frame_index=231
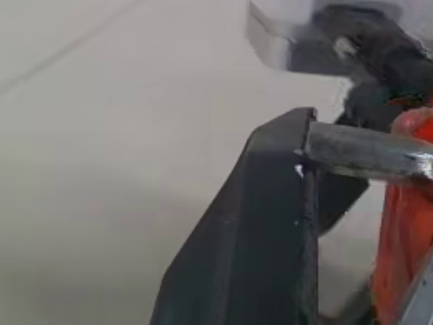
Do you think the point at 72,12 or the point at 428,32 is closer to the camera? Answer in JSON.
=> {"result": "point at 428,32"}
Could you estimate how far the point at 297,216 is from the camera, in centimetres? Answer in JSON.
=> {"result_cm": 6.9}
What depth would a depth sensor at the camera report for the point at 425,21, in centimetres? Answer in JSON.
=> {"result_cm": 18.9}
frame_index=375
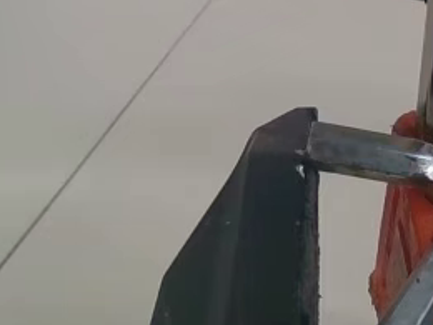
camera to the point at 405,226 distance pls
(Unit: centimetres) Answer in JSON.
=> {"result_cm": 8.3}
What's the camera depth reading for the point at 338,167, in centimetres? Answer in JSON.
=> {"result_cm": 8.0}
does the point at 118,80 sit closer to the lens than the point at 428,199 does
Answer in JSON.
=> {"result": false}
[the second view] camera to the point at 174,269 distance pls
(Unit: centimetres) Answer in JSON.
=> {"result_cm": 7.1}
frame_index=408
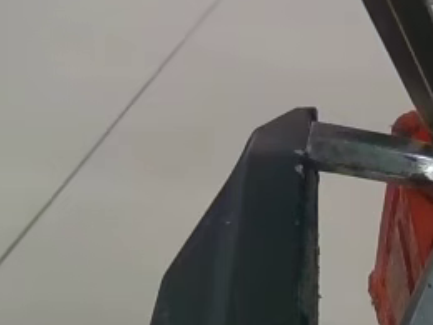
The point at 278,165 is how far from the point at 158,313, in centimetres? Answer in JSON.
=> {"result_cm": 2.1}
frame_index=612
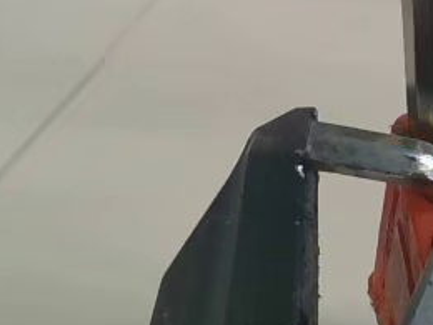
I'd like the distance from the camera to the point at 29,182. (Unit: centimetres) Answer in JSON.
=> {"result_cm": 36.8}
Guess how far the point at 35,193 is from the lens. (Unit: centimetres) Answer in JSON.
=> {"result_cm": 36.1}
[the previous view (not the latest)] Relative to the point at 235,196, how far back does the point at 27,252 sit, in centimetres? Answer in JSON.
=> {"result_cm": 23.1}
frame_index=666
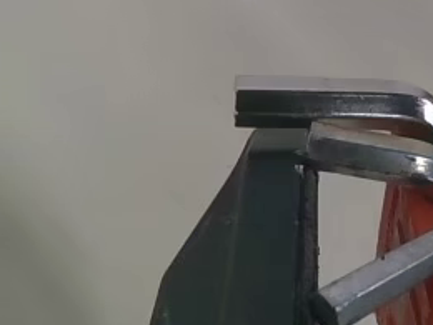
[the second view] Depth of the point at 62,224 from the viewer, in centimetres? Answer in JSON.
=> {"result_cm": 33.4}
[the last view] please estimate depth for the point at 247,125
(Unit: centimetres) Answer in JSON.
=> {"result_cm": 8.2}
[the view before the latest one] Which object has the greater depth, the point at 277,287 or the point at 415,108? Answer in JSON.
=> {"result": "point at 415,108"}
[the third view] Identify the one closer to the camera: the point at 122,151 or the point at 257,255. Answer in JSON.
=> {"result": "point at 257,255"}
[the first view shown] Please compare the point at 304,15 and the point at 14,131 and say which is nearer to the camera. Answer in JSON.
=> {"result": "point at 304,15"}
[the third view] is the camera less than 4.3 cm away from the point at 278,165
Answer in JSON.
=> {"result": false}
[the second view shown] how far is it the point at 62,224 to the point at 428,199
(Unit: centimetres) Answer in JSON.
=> {"result_cm": 27.4}
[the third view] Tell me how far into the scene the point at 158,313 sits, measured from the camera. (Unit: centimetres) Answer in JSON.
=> {"result_cm": 6.7}
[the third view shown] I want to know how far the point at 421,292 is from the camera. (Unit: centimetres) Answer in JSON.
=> {"result_cm": 6.8}
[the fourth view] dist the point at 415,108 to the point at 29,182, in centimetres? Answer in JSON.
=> {"result_cm": 30.9}
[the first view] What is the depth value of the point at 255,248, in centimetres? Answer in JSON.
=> {"result_cm": 6.6}
